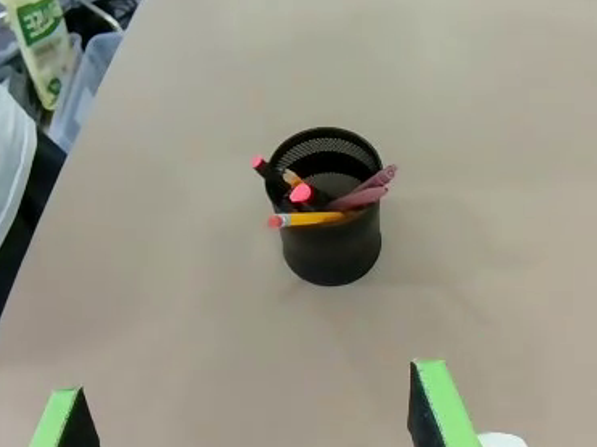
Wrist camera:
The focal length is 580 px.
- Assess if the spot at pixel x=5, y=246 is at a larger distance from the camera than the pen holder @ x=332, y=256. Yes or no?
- Yes.
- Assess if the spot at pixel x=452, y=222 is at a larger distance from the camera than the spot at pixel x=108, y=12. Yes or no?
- No.
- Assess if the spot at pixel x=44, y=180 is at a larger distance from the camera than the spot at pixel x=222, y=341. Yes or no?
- Yes.
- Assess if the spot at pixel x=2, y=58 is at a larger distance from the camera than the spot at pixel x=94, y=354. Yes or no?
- Yes.
